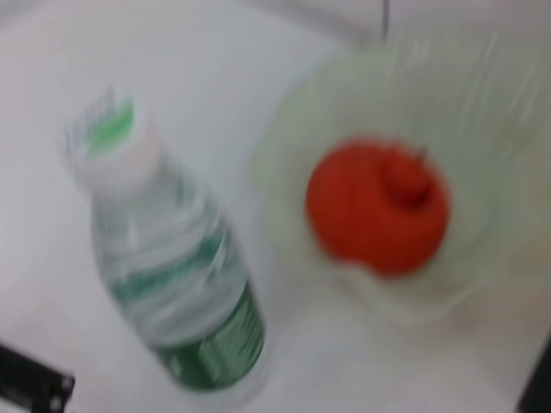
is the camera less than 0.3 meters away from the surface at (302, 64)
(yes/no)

no

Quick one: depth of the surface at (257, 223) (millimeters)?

around 403 millimeters

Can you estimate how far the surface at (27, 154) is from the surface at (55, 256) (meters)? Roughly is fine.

around 0.15 meters

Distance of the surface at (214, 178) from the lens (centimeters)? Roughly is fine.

around 45 centimeters

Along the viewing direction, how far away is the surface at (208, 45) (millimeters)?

around 592 millimeters

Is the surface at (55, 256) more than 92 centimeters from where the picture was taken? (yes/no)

no

